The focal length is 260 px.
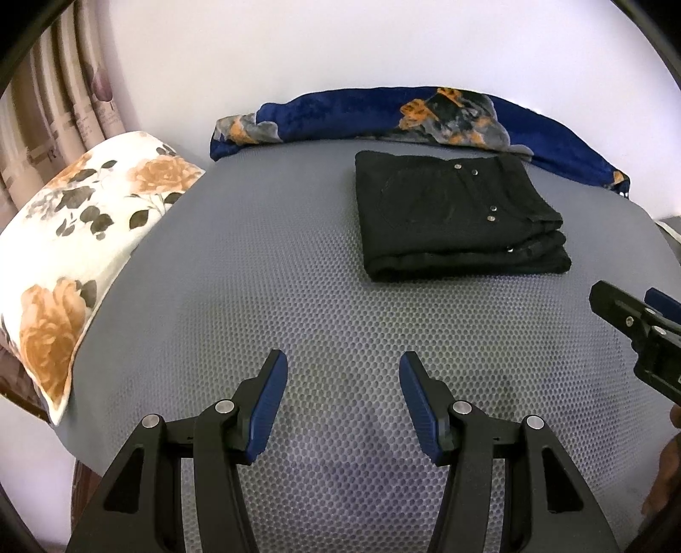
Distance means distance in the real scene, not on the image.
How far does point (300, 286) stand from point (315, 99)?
0.42 metres

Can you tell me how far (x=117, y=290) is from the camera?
261 millimetres

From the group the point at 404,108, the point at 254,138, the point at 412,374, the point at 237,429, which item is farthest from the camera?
the point at 254,138

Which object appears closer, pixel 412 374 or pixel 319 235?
pixel 412 374

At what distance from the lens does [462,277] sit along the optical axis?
230 millimetres

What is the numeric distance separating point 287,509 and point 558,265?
0.34 m

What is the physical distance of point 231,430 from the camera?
6.8 centimetres

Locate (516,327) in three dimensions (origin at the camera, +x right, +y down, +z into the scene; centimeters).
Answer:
(15.5, 3.5, 19.2)

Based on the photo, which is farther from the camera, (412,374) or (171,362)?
(171,362)

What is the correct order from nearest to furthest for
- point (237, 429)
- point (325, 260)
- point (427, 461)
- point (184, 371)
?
point (237, 429) < point (427, 461) < point (184, 371) < point (325, 260)

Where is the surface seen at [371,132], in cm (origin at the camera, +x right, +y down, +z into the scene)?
(6.0, -30.2, 44.4)

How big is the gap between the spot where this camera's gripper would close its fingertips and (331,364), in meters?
0.06

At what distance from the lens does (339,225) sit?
291 millimetres

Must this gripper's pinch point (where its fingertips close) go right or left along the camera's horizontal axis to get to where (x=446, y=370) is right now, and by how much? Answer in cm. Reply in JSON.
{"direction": "right", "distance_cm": 7.8}

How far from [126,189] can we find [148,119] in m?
0.43

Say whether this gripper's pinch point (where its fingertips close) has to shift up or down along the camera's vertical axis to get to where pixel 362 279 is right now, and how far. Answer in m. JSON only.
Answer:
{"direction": "up", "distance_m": 0.042}

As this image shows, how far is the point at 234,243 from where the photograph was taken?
28.9cm

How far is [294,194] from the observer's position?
1.141 ft

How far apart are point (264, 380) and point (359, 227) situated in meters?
0.22

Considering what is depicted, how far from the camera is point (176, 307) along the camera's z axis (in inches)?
9.20

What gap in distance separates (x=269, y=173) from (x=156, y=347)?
0.33m

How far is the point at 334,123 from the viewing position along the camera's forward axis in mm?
434

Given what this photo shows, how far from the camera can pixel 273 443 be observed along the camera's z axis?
152 millimetres

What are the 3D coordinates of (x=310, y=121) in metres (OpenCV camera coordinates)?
(-0.058, -0.324, 0.434)

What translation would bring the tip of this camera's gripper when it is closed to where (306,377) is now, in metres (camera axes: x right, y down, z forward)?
(-0.025, 0.031, 0.051)

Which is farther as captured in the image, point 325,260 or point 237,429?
point 325,260

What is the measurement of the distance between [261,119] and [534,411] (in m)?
0.64
